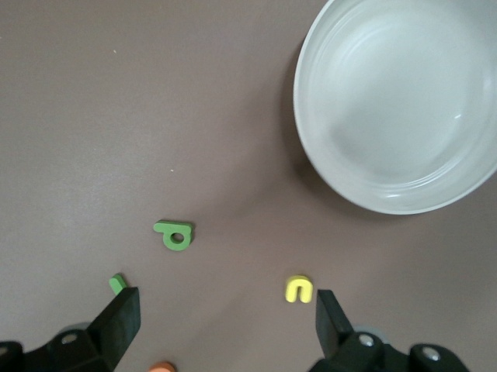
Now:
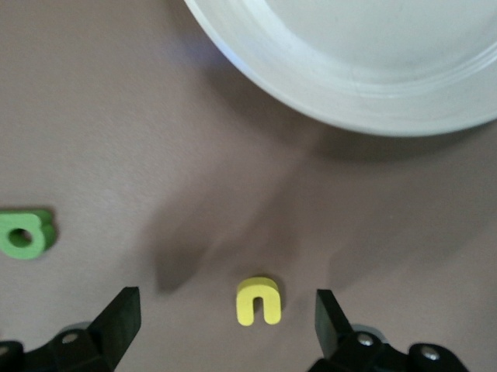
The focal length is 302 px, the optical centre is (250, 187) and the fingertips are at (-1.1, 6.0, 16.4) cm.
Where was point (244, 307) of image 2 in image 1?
[291, 291]
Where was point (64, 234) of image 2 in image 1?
[198, 238]
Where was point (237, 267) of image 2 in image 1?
[288, 268]
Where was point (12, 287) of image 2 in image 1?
[170, 266]
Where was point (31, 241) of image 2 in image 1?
[182, 240]
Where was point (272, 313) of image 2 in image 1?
[306, 296]
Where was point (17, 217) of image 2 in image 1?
[178, 226]
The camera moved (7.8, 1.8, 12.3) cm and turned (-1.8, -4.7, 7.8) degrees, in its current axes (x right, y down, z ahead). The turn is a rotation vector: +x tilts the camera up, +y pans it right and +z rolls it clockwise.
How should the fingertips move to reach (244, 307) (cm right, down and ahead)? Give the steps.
Match in image 1: (291, 291)
Lens distortion: small
With the camera's turn undone = (291, 291) rotated by (1.8, 4.7, -7.8) degrees = (329, 274)
Shift in x = 329 - 244 = 85 px
Pixels from centre = 329 - 250 = 79 px
Depth = (focal length * move right - pixels from centre * move ahead) / shift = (302 * 7.8 - 79 * 12.3) / 85 = (2355.6 - 971.7) / 85 = 1383.9 / 85 = 16.3 cm
Right of the camera = (x - centre x) * depth / focal length = (244 - 250) * 16.3 / 302 = -0.3 cm
Down from the camera = (y - centre y) * depth / focal length = (307 - 187) * 16.3 / 302 = 6.5 cm
From the fingertips = (right, down, depth) - fingertips = (-0.3, 6.5, 16.3) - (-1.1, 6.0, 16.4) = (0.8, 0.5, -0.1) cm
Between the fingers? yes
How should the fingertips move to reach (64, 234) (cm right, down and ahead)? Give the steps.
Match in image 1: (198, 238)
Lens distortion: small
With the camera's turn undone = (198, 238) rotated by (1.8, 4.7, -7.8) degrees = (230, 233)
Shift in x = 230 - 64 = 166 px
Pixels from centre = 230 - 250 = -20 px
Depth = (focal length * move right - pixels from centre * move ahead) / shift = (302 * 7.8 - (-20) * 12.3) / 166 = (2355.6 - (-246)) / 166 = 2601.6 / 166 = 15.7 cm
Right of the camera = (x - centre x) * depth / focal length = (64 - 250) * 15.7 / 302 = -9.7 cm
Down from the camera = (y - centre y) * depth / focal length = (234 - 187) * 15.7 / 302 = 2.4 cm
From the fingertips = (right, down, depth) - fingertips = (-9.7, 2.4, 15.7) - (-1.1, 6.0, 16.4) = (-8.6, -3.6, -0.7) cm
Between the fingers? no
